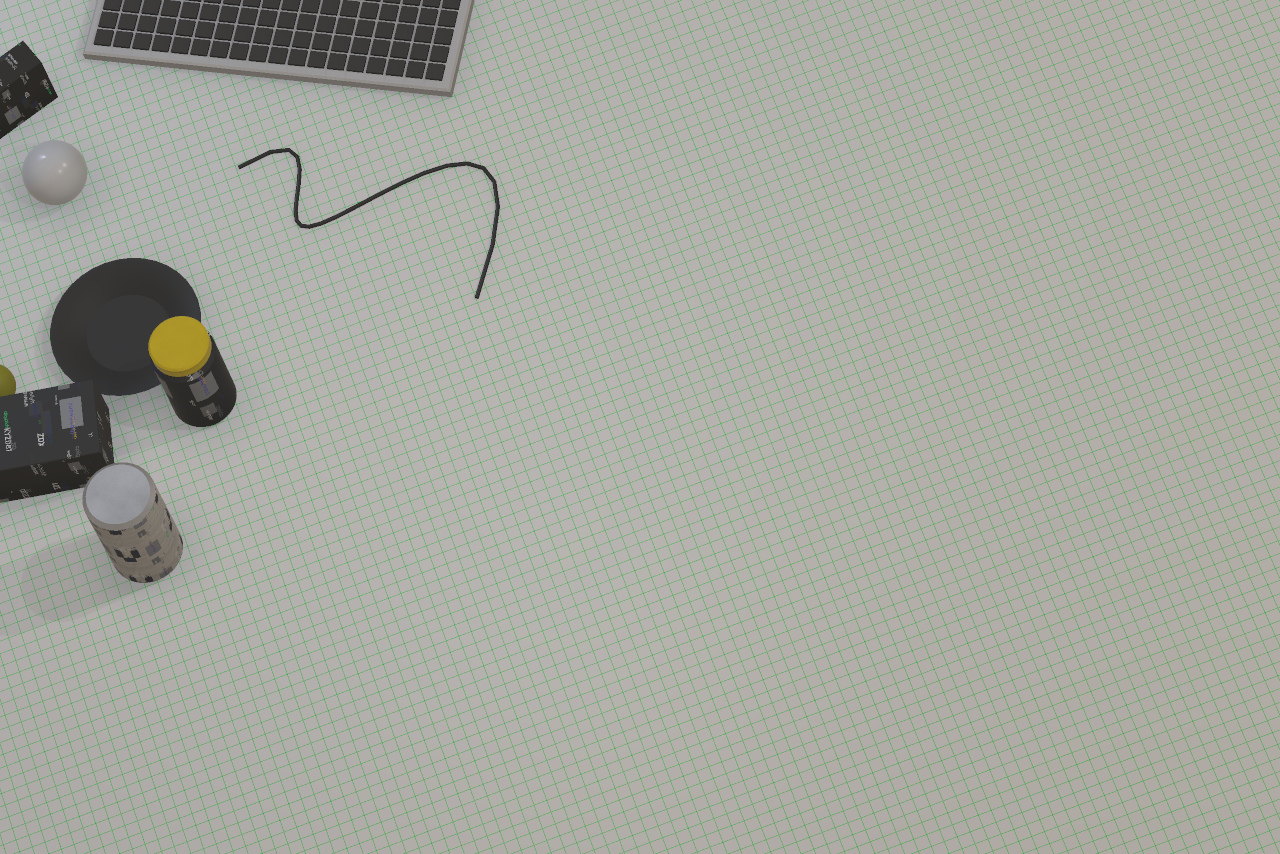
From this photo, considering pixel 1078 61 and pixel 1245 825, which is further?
pixel 1078 61

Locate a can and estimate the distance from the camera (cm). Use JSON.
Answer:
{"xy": [132, 522], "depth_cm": 489.9}

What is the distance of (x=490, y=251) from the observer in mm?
5099

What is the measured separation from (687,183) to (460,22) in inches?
10.89

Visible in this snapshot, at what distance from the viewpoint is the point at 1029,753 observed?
4.816m

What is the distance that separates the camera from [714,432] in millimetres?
4992

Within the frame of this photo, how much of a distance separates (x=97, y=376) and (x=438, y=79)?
0.421 meters

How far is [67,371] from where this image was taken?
509.1 centimetres

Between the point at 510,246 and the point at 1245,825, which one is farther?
the point at 510,246

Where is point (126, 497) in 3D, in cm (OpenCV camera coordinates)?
(-45.2, 6.2, 490.8)

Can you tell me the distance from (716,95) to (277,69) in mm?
414

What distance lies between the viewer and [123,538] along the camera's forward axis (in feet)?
16.127

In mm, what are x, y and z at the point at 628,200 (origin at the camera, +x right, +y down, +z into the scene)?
(-11, -207, 5106)

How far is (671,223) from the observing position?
509.0 centimetres

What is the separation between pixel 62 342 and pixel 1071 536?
3.109ft

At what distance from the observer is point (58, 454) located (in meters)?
5.003

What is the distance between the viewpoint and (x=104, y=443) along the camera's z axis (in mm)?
5027
